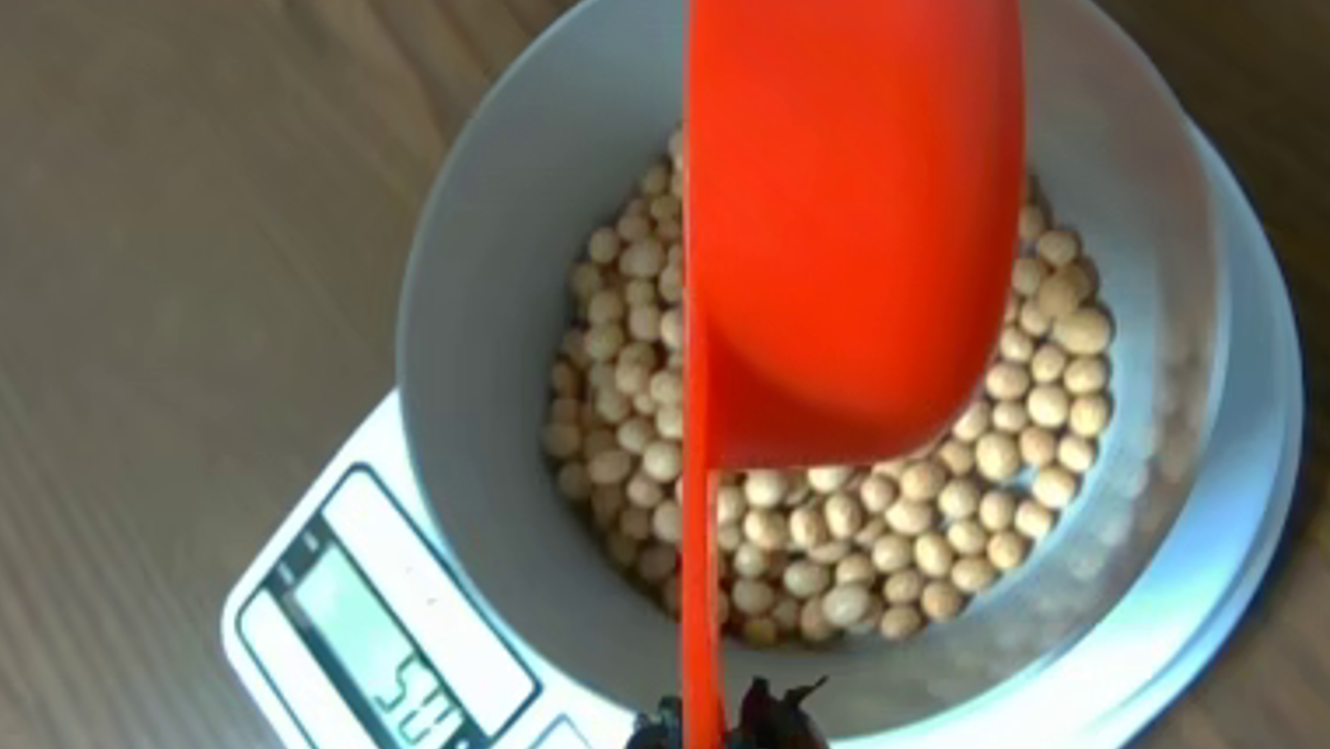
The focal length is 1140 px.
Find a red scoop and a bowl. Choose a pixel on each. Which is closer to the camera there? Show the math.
Red scoop: at (852, 169), depth ≈ 9.4 cm
Bowl: at (474, 274), depth ≈ 18.8 cm
Comparison: 9.4 < 18.8
Answer: red scoop
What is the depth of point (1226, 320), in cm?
13.7
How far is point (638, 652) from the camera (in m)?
0.17
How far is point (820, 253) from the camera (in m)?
0.10
